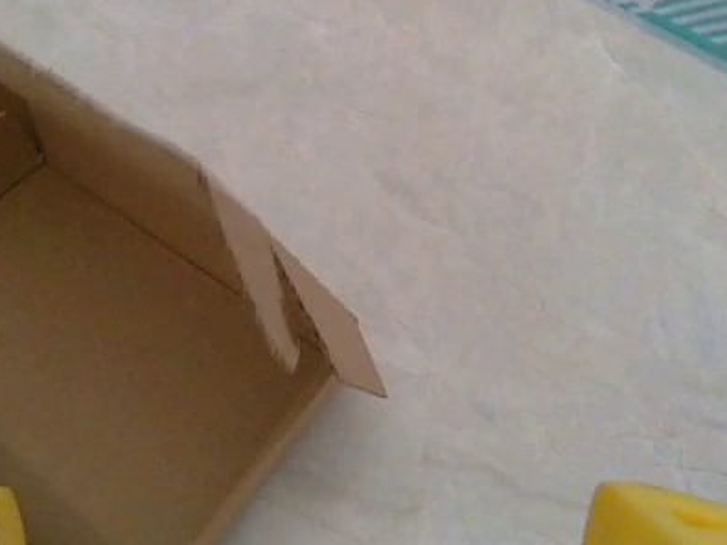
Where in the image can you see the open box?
<63, 361>
